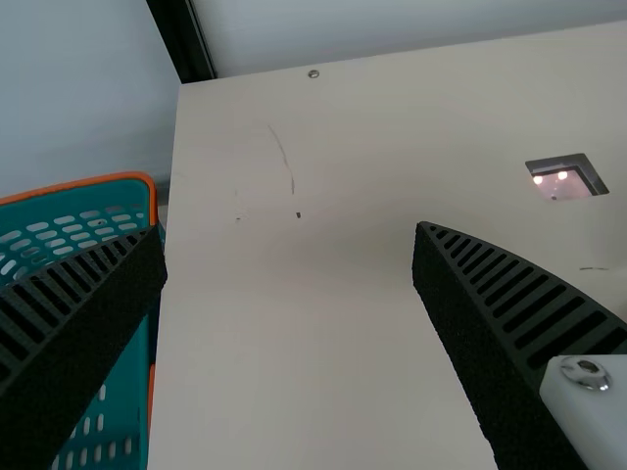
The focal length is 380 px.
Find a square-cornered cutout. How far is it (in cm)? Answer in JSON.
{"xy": [562, 178], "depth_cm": 36.9}
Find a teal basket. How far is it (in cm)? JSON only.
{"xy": [46, 227], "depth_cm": 49.6}
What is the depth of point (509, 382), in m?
0.068
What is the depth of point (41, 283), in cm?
8.8
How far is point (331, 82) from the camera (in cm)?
45.7
